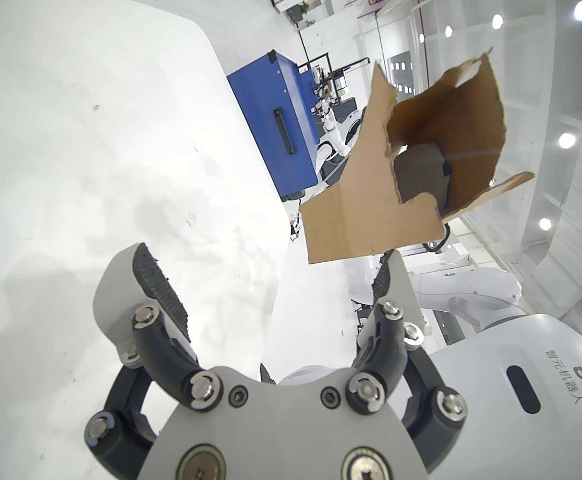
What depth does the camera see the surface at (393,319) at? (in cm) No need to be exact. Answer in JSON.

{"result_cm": 8}

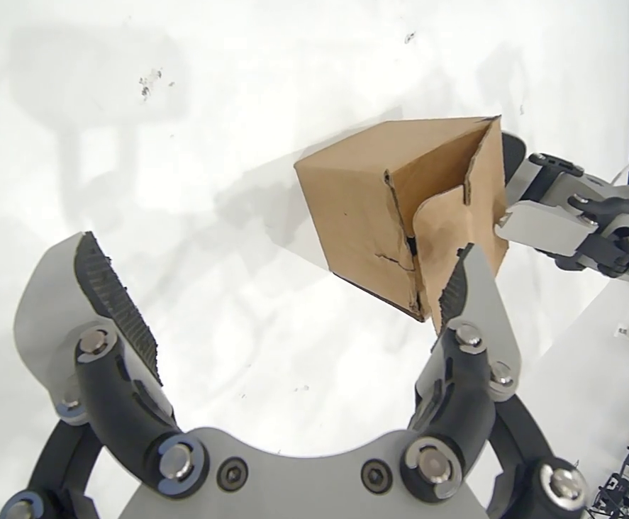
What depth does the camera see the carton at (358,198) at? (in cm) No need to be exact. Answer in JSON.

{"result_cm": 17}

